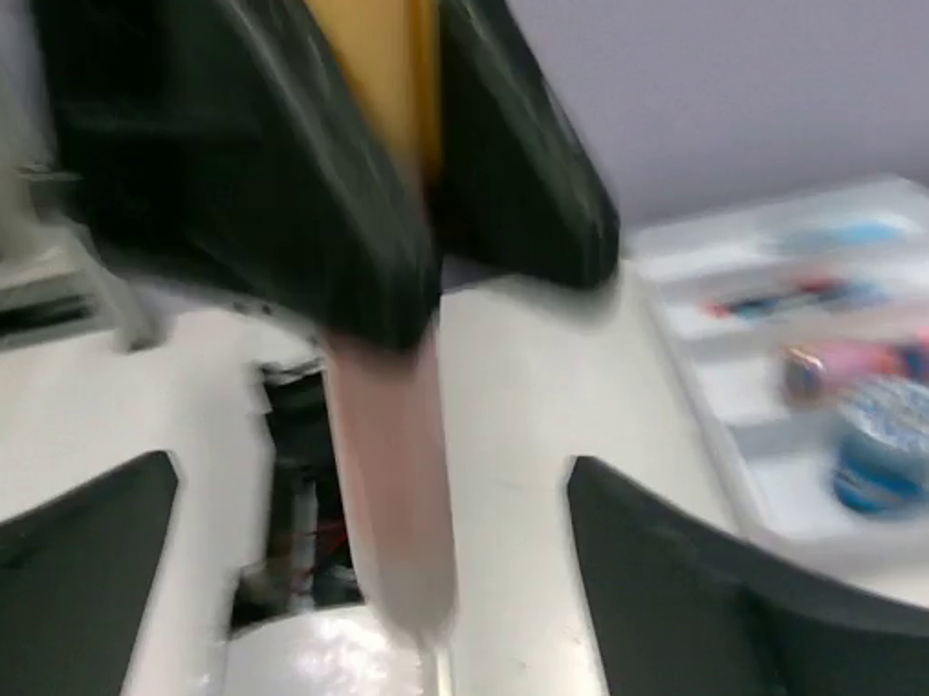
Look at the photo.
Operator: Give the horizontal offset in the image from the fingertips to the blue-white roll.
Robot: Right by 0.311 m.
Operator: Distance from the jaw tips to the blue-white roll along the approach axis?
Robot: ~0.172 m.
